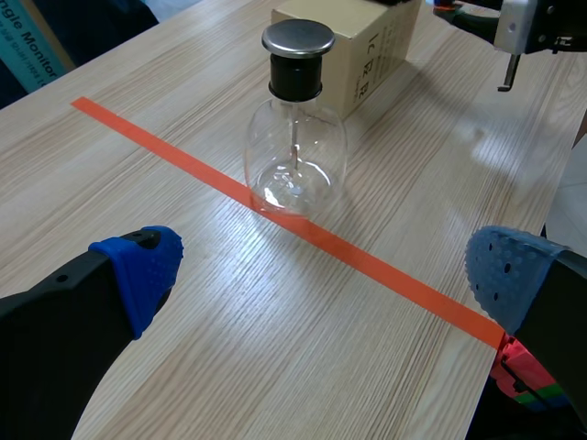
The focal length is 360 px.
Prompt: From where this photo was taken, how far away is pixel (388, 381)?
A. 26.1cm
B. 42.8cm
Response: A. 26.1cm

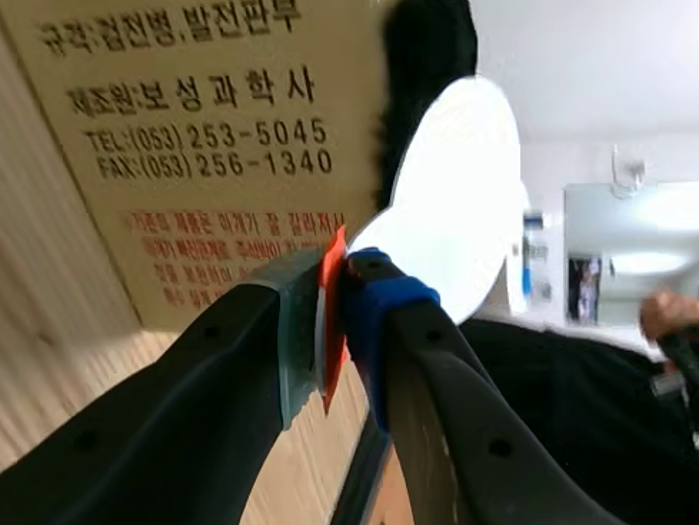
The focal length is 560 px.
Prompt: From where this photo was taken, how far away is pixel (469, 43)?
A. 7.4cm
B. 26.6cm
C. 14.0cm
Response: C. 14.0cm

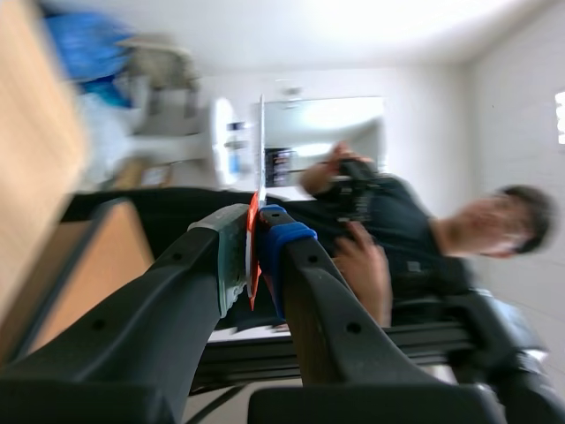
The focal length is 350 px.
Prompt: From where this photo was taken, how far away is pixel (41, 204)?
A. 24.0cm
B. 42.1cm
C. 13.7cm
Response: B. 42.1cm

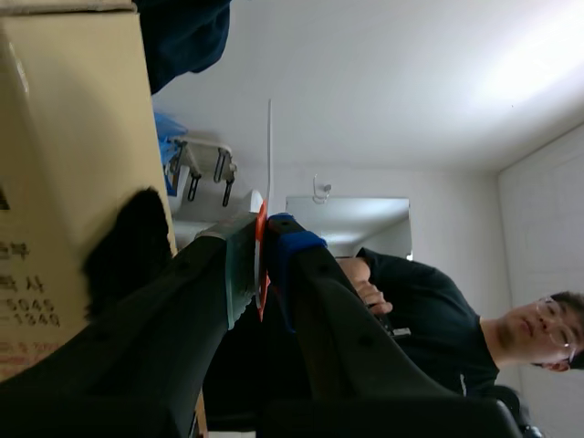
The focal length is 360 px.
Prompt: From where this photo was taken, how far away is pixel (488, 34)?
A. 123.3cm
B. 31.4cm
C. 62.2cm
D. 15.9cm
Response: A. 123.3cm

